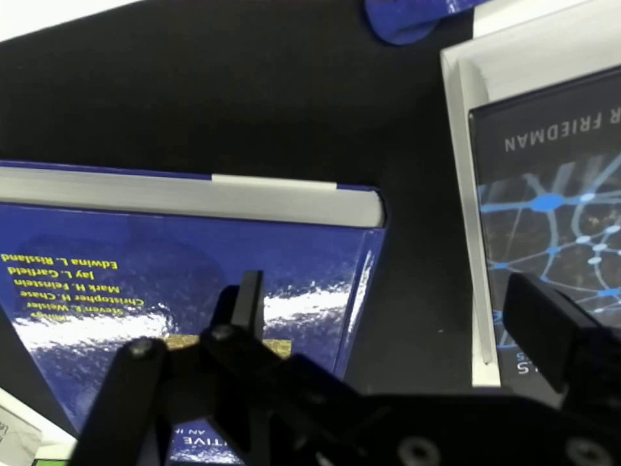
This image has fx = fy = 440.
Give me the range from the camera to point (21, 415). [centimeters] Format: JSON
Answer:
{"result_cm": 39.9}
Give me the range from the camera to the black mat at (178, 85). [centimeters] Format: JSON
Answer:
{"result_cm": 18.0}
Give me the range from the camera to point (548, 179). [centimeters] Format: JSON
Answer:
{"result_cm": 15.4}
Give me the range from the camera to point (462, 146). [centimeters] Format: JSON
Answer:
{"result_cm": 20.0}
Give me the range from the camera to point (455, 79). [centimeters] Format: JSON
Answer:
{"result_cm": 17.7}
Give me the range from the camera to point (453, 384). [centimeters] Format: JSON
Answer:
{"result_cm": 34.7}
